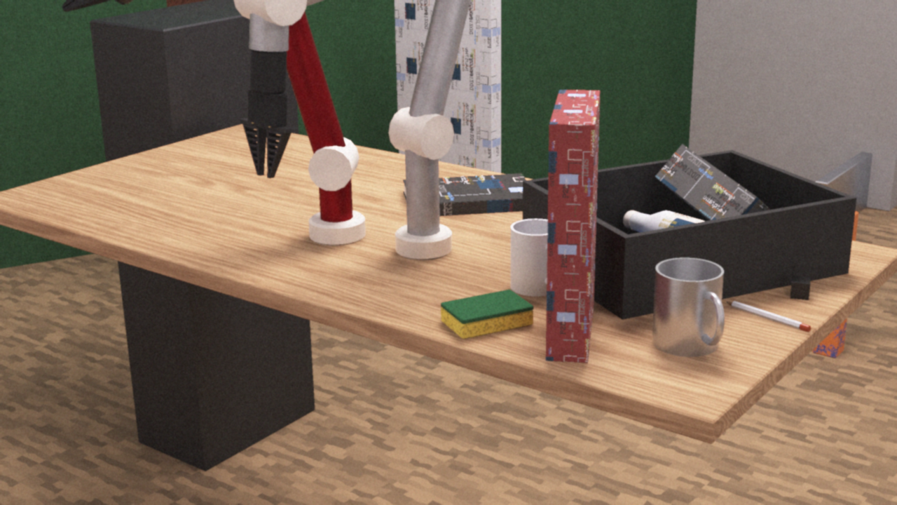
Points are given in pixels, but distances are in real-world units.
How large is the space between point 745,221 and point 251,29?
0.74 meters

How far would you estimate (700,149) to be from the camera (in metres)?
5.20

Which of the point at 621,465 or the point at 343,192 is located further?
the point at 621,465

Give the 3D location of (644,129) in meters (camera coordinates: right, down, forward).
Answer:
(0.880, -0.553, 5.387)

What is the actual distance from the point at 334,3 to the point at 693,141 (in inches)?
66.71

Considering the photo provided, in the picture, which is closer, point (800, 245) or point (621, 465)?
point (800, 245)

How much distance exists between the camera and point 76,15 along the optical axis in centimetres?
416.2

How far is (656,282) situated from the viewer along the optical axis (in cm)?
155.1

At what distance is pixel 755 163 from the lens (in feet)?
6.44

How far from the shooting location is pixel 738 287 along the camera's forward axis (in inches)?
68.25

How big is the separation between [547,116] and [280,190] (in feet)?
9.88

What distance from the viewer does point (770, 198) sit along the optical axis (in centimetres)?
194.2

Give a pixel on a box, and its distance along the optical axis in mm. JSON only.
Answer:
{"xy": [706, 187], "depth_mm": 1850}

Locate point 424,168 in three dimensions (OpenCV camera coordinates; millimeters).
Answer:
(-37, -130, 1859)

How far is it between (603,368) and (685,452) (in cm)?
158.9

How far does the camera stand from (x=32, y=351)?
11.956ft

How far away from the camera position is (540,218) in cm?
184.3

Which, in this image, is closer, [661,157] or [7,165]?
[7,165]
